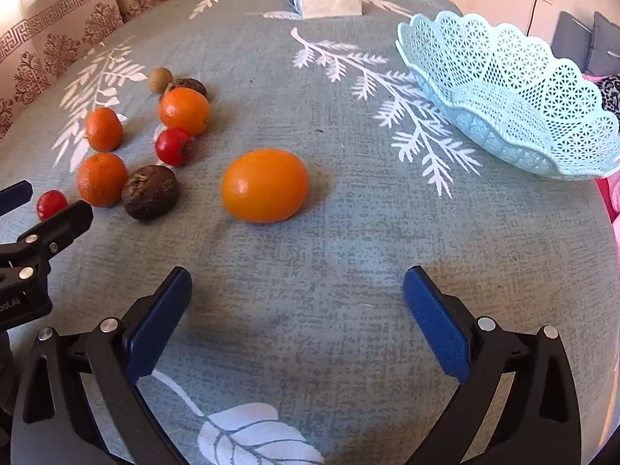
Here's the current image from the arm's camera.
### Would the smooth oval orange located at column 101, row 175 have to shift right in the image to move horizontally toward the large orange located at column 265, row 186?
Yes

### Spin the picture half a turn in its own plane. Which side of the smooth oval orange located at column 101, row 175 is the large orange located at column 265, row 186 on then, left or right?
Left

